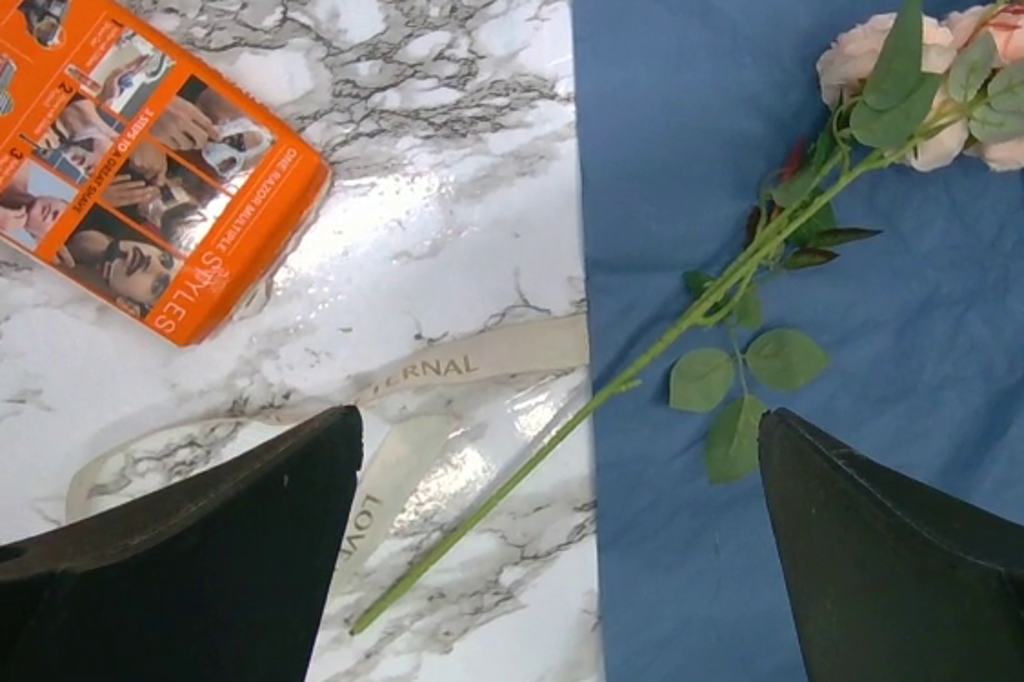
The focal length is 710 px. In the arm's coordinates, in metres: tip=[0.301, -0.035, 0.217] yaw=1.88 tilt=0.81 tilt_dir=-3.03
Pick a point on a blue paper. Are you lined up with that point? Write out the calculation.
Blue paper: pixel (995, 371)
Where the gripper would land if lowered vertically: (490, 339)
Error right in the image ≈ 0.289 m
Error up in the image ≈ -0.025 m
Image right, in the arm's axes = (cos(yaw), sin(yaw)) = (cos(1.88), sin(1.88)) = (-0.304, 0.953)
Image up, in the arm's axes = (-sin(yaw), cos(yaw)) = (-0.953, -0.304)
Move = error right × image right + error up × image up = 0.289 × (-0.304, 0.953) + (-0.025) × (-0.953, -0.304) = (-0.064, 0.283) m
Goal = tip + move = (0.301, -0.035) + (-0.064, 0.283) = (0.237, 0.248) m
Length of the move = √((-0.064)² + 0.283²) = 0.290 m
Lined up (within 0.02 m)? 0.290 ≥ 0.02, so no
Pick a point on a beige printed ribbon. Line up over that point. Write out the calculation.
Beige printed ribbon: pixel (552, 344)
Where the gripper would land if lowered vertically: (490, 339)
Error right in the image ≈ 0.030 m
Error up in the image ≈ -0.003 m
Image right, in the arm's axes = (cos(yaw), sin(yaw)) = (cos(1.88), sin(1.88)) = (-0.304, 0.953)
Image up, in the arm's axes = (-sin(yaw), cos(yaw)) = (-0.953, -0.304)
Move = error right × image right + error up × image up = 0.030 × (-0.304, 0.953) + (-0.003) × (-0.953, -0.304) = (-0.006, 0.030) m
Goal = tip + move = (0.301, -0.035) + (-0.006, 0.030) = (0.295, -0.005) m
Length of the move = √((-0.006)² + 0.030²) = 0.031 m
Lined up to begin with (within 0.02 m)? 0.031 ≥ 0.02, so no
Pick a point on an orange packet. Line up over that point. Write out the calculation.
Orange packet: pixel (155, 184)
Where the gripper would land if lowered vertically: (490, 339)
Error right in the image ≈ -0.135 m
Error up in the image ≈ 0.068 m
Image right, in the arm's axes = (cos(yaw), sin(yaw)) = (cos(1.88), sin(1.88)) = (-0.304, 0.953)
Image up, in the arm's axes = (-sin(yaw), cos(yaw)) = (-0.953, -0.304)
Move = error right × image right + error up × image up = -0.135 × (-0.304, 0.953) + 0.068 × (-0.953, -0.304) = (-0.024, -0.149) m
Goal = tip + move = (0.301, -0.035) + (-0.024, -0.149) = (0.277, -0.184) m
Length of the move = √((-0.024)² + (-0.149)²) = 0.151 m
Lined up to begin with (within 0.02 m)? 0.151 ≥ 0.02, so no
